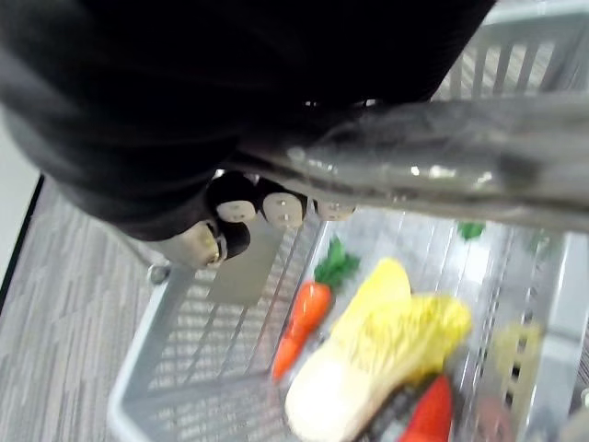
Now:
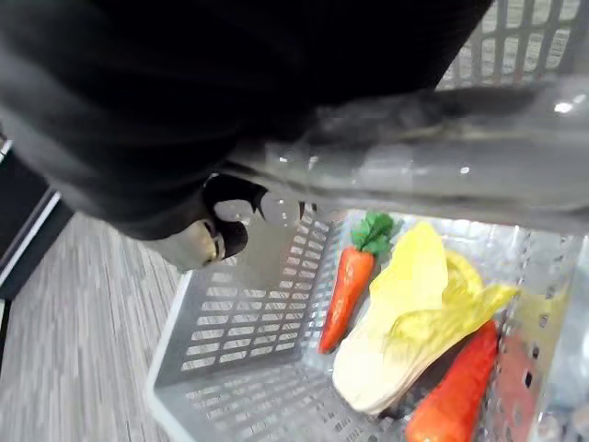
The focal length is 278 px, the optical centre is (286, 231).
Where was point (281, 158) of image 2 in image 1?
moved
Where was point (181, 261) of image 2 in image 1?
on the gripper
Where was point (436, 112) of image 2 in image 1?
on the gripper
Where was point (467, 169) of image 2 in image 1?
moved
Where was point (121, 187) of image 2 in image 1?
on the gripper
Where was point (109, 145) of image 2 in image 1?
on the gripper
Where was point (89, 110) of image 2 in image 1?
on the gripper
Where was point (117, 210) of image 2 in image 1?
on the gripper
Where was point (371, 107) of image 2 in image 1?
on the gripper
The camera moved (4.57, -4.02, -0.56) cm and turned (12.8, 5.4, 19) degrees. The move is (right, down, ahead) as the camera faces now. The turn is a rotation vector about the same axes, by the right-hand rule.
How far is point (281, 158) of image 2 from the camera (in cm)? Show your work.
Match in image 1: it moved, so can't triangulate
Estimated depth ≈ 7.0 cm
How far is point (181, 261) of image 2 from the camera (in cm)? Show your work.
Match in image 1: it moves with the camera, so can't triangulate
Estimated depth ≈ 10.2 cm
